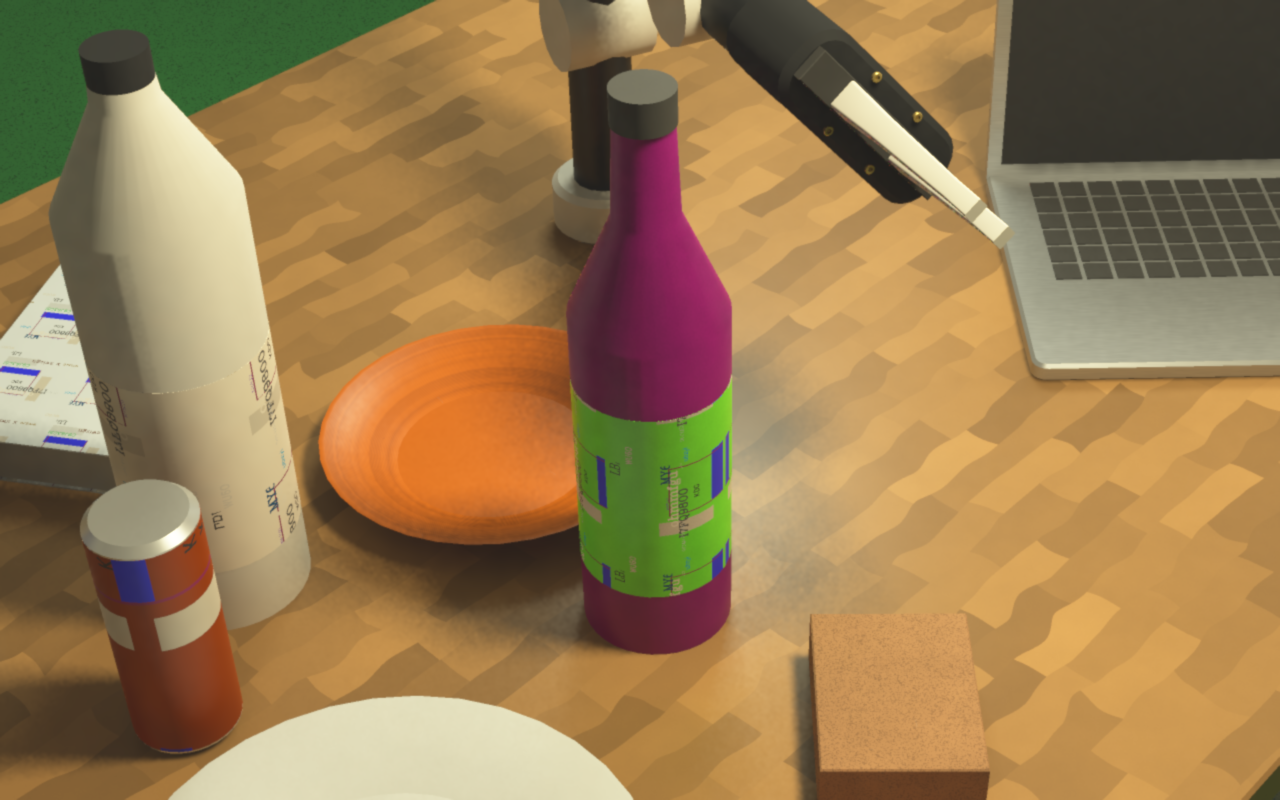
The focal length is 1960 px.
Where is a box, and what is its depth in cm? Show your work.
Position in the image: (896, 708)
Edge pixels: (812, 707), (979, 707)
Apparent size = 979 - 812 = 167 px
True size ≈ 7.7 cm
Distance = focal length × true size / apparent size = 1960 × 7.7 / 167 = 90.4 cm
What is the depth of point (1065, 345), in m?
1.153
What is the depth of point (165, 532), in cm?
86.2
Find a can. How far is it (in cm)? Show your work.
Position in the image: (163, 614)
Edge pixels: (107, 630), (220, 602)
Apparent size = √((220 - 107)² + (630 - 602)²) = 116 px
True size ≈ 5.1 cm
Distance = focal length × true size / apparent size = 1960 × 5.1 / 116 = 86.2 cm
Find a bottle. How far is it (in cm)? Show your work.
Position in the image: (178, 323)
Edge pixels: (83, 352), (264, 306)
Apparent size = √((264 - 83)² + (352 - 306)²) = 187 px
True size ≈ 8.5 cm
Distance = focal length × true size / apparent size = 1960 × 8.5 / 187 = 89.1 cm
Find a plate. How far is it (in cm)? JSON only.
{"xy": [459, 437], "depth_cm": 111.4}
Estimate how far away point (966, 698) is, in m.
0.911
